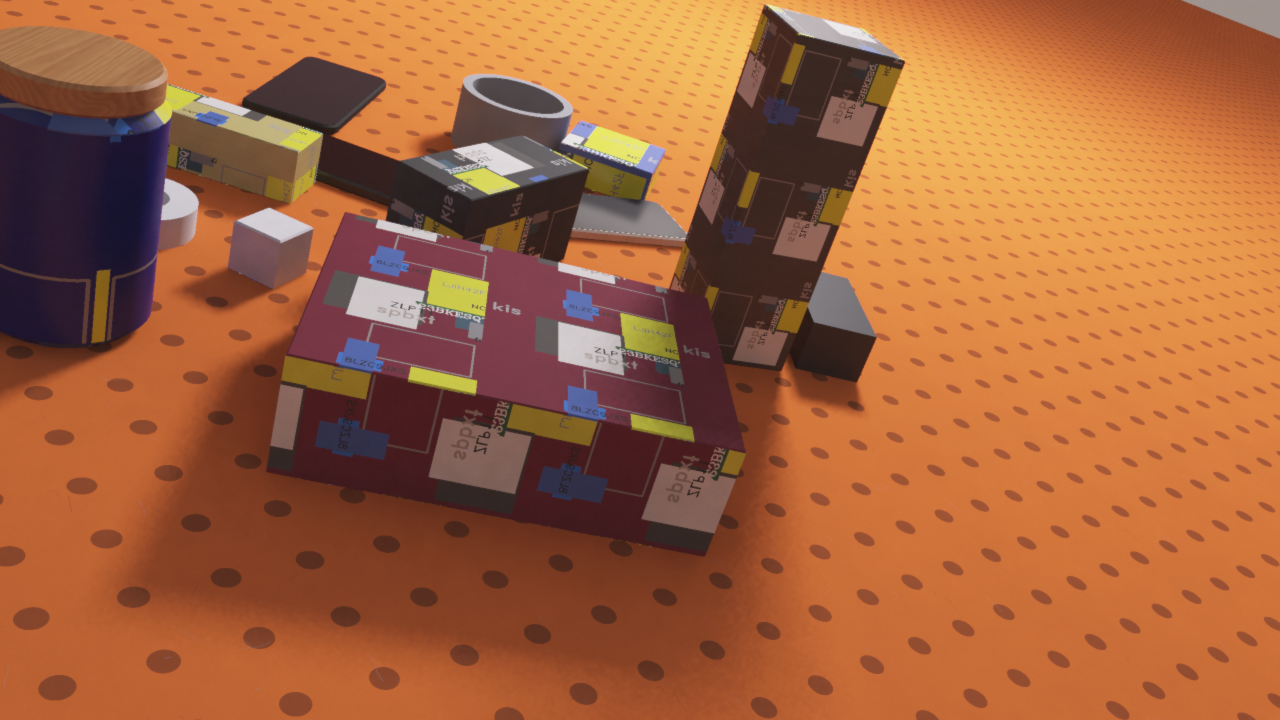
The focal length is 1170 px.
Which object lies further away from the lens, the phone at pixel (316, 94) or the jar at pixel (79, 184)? the phone
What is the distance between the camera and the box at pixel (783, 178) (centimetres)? about 68.4 cm
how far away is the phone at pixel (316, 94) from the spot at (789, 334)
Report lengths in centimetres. about 44.5 cm
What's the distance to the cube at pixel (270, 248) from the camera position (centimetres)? about 65.1 cm
